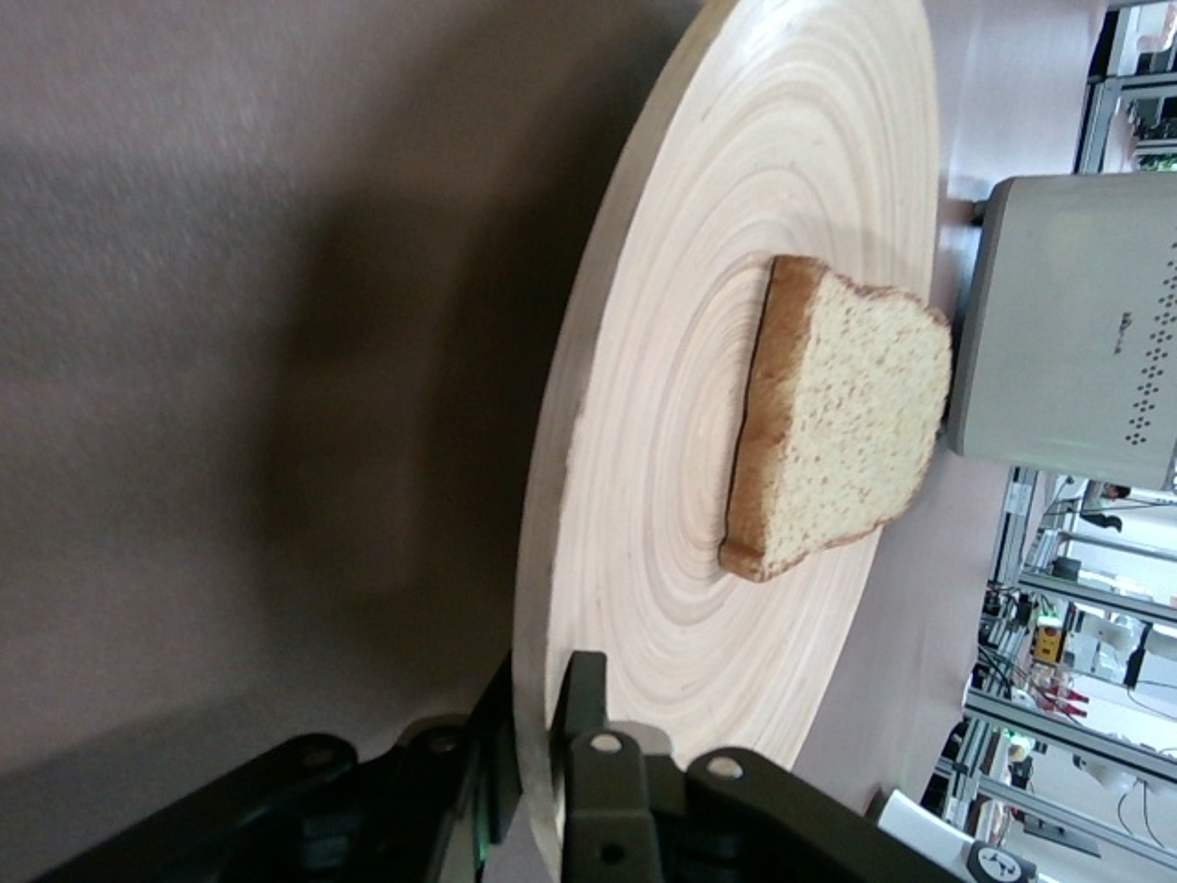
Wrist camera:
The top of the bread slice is 4.8cm above the table.
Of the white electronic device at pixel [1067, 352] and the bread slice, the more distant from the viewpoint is the white electronic device.
